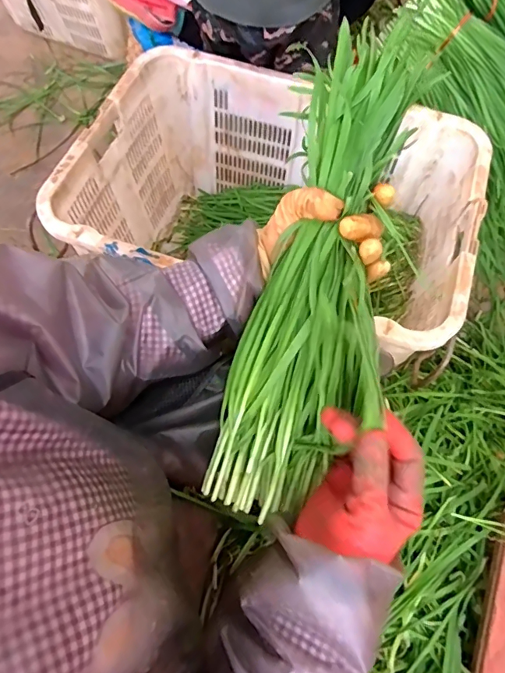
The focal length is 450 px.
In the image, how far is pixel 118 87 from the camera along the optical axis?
2.617 feet

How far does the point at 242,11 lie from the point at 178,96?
0.26 metres

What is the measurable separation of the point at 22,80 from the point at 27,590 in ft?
4.82

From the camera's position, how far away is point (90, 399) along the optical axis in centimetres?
33.1

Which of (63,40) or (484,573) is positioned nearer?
(484,573)

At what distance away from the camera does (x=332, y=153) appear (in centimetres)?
38.9

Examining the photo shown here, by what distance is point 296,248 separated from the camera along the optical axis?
0.39 m

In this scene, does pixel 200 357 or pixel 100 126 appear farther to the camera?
pixel 100 126

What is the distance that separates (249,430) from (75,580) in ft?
0.55

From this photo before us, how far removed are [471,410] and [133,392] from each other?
563mm

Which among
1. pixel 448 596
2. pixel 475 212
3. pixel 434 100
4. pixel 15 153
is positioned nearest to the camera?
pixel 448 596

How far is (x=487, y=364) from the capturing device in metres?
0.93

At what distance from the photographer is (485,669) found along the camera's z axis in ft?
1.57

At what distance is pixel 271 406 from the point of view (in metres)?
0.36

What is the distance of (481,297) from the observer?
3.553 feet

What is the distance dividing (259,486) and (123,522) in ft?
0.42

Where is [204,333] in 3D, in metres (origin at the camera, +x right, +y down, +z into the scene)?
(-0.045, -0.003, 0.415)

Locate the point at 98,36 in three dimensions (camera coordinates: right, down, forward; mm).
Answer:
(-418, -816, 1210)

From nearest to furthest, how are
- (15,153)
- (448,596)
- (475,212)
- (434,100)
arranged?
(448,596) < (475,212) < (434,100) < (15,153)

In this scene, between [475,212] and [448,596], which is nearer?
[448,596]

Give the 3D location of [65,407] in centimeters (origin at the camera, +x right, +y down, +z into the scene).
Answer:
(-11.2, 4.3, 26.7)

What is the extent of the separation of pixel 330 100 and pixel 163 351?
0.870 ft

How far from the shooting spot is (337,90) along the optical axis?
38.9cm
